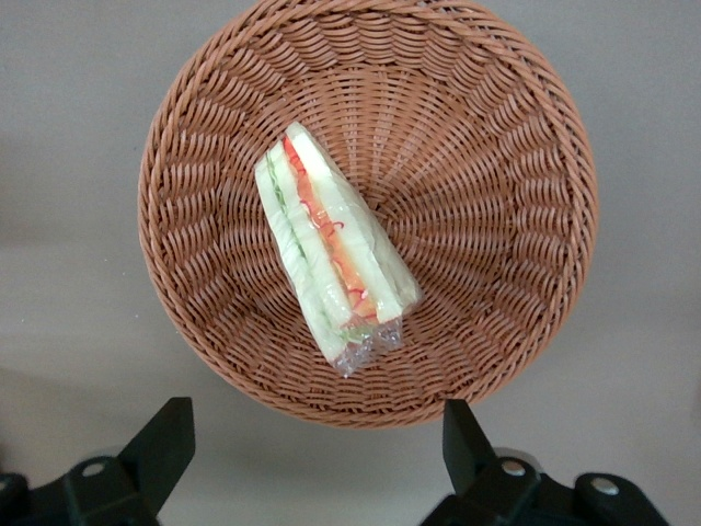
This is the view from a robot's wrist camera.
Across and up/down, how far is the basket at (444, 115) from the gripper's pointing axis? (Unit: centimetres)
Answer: Right by 7.4 cm; up by 13.3 cm
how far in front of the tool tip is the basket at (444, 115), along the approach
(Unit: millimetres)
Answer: 146 mm
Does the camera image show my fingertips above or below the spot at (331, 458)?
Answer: Above
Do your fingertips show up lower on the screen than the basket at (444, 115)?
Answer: Yes
